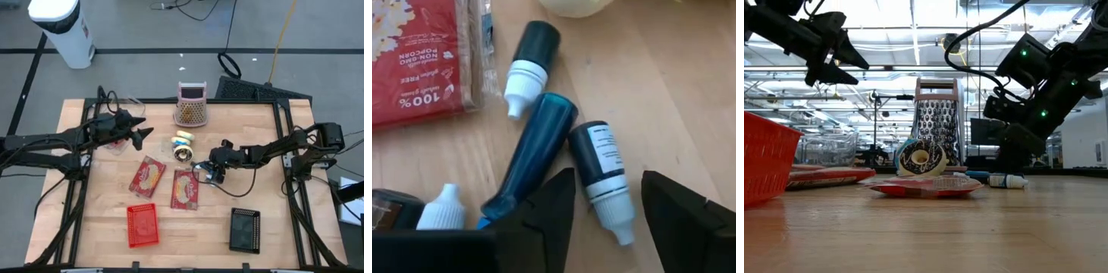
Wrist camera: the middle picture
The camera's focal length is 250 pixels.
The real-world length of the dark bottle located at (600, 169) comes to approximately 5.1 cm.
The width across the dark bottle located at (600, 169) works out to 1.7 cm.
Judging by eye, the dark bottle located at (600, 169) is 9.7 cm from the camera.
